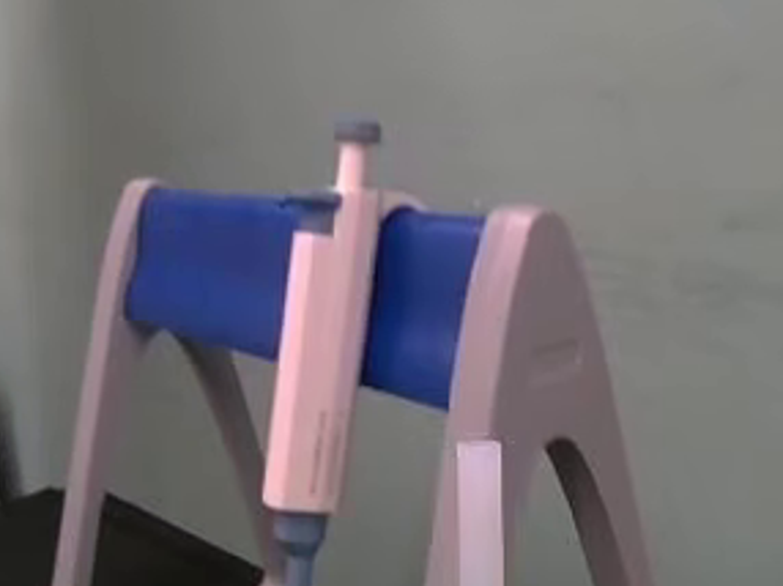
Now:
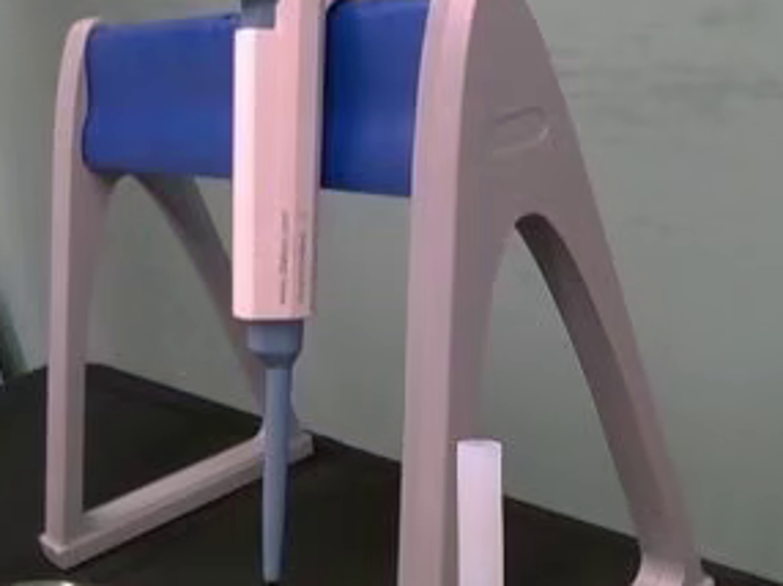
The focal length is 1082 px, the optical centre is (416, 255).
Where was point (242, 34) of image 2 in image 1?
[300, 236]
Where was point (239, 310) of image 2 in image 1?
[269, 498]
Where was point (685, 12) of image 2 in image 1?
[710, 212]
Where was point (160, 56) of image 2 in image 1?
[213, 229]
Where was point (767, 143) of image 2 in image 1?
[781, 346]
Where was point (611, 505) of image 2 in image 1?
out of view
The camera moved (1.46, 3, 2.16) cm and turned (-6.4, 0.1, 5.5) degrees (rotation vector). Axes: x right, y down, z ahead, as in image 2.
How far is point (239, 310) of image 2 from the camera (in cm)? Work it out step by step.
In image 1: (269, 498)
Lens distortion: small
With the camera's turn undone = (269, 498) rotated by (6.4, -0.1, -5.5) degrees = (288, 387)
Parallax in y = 387 − 310 = 77 px
Pixels from centre = 387 − 255 = 132 px
Depth = (focal length × move down − pixels from centre × move ahead) ÷ parallax = (1082 × 3 − 132 × 2.16) ÷ 77 = (3246 − 285.12) ÷ 77 = 2960.88 ÷ 77 = 38.5 cm
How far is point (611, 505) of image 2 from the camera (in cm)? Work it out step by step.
In image 1: out of view, so can't triangulate
Estimated depth ≈ 87.2 cm
